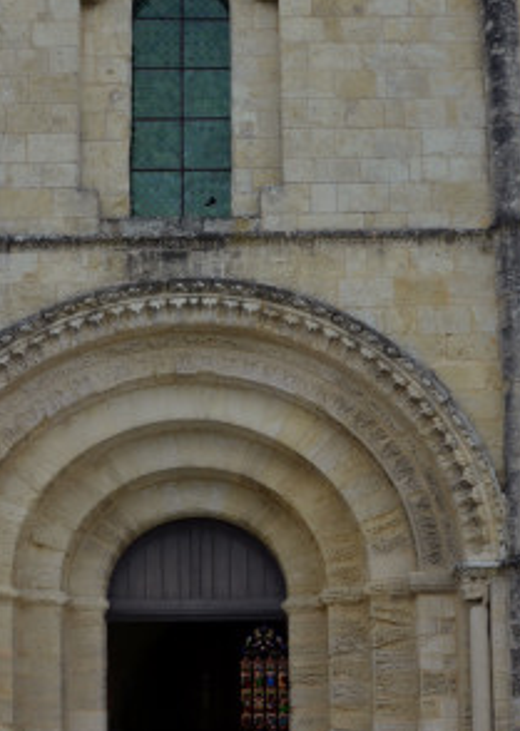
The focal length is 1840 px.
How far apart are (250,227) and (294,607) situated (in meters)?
3.10

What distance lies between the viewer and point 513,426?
14.3 metres

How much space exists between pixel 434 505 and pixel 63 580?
303cm

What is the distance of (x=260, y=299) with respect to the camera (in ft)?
47.9

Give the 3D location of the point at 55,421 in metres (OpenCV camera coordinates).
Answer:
(-1.63, 0.45, 14.78)

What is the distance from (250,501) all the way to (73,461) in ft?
4.94

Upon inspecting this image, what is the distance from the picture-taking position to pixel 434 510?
14.5 m

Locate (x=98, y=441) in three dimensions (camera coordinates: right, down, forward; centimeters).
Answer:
(-130, 61, 1478)

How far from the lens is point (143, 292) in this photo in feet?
47.9

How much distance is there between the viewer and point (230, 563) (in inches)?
606

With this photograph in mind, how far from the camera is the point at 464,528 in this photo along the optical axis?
14249mm

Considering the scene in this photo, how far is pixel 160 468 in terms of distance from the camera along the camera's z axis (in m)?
15.0

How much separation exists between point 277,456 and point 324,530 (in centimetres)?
71

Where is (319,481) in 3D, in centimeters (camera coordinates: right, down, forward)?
(48, 93, 1492)

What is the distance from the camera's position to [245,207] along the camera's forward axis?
1508cm

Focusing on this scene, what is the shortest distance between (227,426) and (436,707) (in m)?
2.74

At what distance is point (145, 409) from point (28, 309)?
124 centimetres

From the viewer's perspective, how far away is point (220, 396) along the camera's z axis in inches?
587
